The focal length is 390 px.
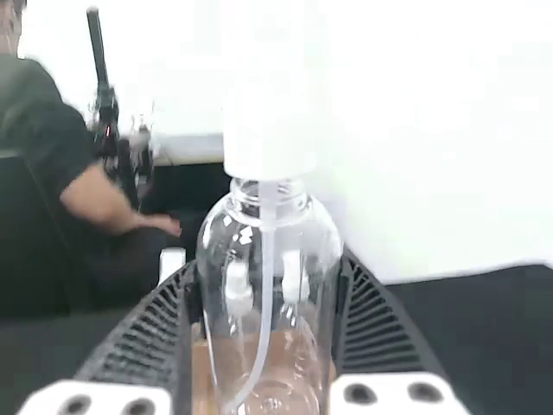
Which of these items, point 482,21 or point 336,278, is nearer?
point 336,278

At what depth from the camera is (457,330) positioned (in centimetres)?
39.6

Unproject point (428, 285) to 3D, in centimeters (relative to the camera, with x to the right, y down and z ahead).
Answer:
(18.7, 9.8, 47.0)

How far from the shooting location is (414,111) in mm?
793

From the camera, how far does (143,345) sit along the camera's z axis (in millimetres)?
93

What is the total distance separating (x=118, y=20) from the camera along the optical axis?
5.226 ft

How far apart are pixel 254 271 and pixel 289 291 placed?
0.47 inches

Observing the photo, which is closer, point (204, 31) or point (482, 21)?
point (482, 21)

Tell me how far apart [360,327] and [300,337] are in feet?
0.10

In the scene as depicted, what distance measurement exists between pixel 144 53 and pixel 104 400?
1786mm

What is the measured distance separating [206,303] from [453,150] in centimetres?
68.1

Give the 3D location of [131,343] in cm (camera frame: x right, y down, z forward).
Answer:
(-3.3, 3.3, 9.3)

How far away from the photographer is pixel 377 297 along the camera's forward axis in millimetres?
106

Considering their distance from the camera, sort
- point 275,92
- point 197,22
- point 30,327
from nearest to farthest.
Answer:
1. point 275,92
2. point 30,327
3. point 197,22

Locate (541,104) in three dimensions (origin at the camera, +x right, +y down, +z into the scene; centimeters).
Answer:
(35.0, -12.8, 50.8)

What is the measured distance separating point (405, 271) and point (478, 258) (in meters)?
0.28

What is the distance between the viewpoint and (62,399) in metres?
0.07

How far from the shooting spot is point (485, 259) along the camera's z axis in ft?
2.16

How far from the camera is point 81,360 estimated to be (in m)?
0.38

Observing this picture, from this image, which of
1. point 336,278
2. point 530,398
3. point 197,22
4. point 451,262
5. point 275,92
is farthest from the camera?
point 197,22

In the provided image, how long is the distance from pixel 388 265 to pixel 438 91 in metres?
0.49

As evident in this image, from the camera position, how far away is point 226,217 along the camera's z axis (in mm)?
115
